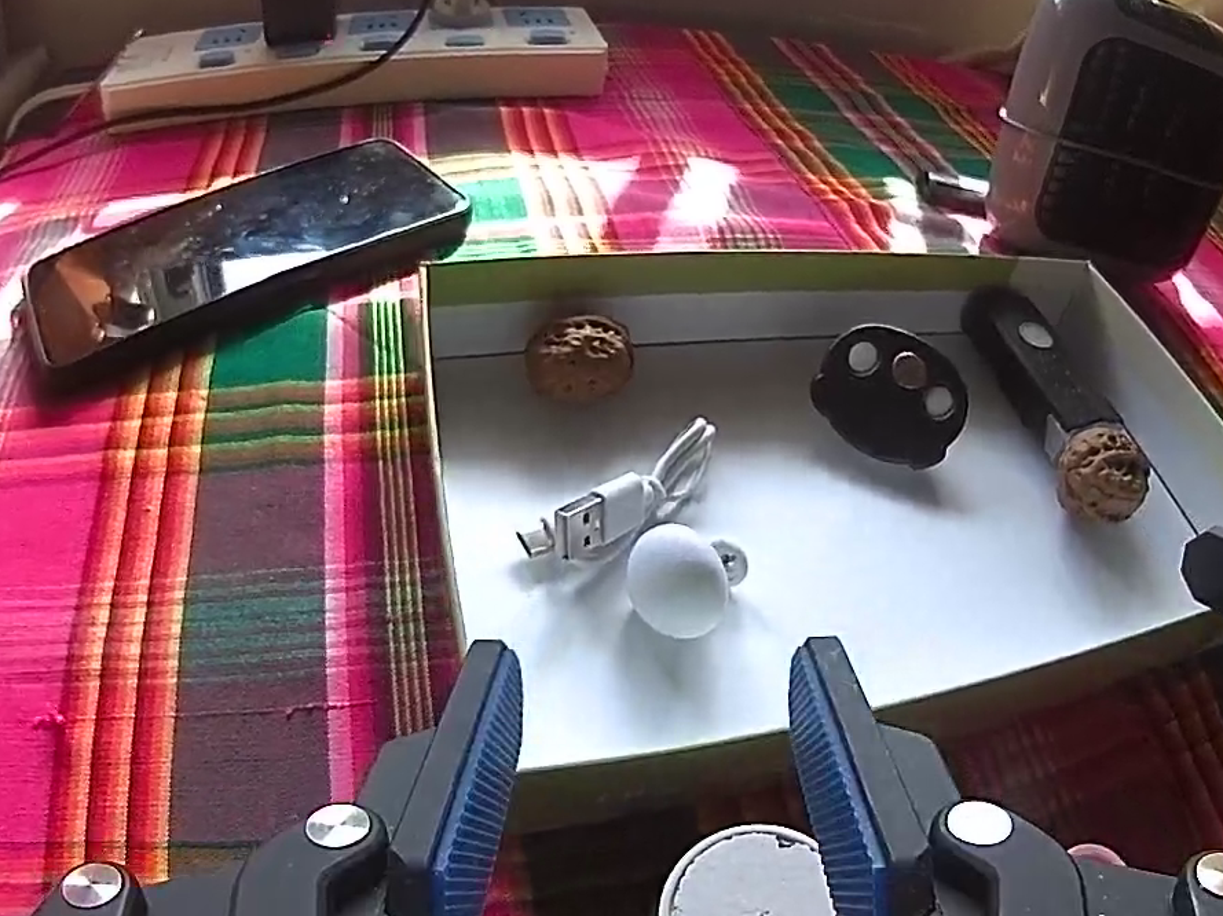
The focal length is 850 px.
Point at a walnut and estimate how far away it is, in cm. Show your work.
Location: (579, 359)
Endpoints: (524, 358), (633, 358)
Apparent size = 633 - 524 = 109 px
True size ~ 3.0 cm
Depth = focal length * true size / apparent size = 850 * 3.0 / 109 = 23.4 cm
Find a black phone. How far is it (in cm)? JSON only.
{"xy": [266, 246], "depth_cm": 26.3}
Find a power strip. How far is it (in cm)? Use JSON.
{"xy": [533, 48], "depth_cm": 38.0}
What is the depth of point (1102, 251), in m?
0.339
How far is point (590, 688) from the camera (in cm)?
18.4
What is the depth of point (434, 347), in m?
0.243
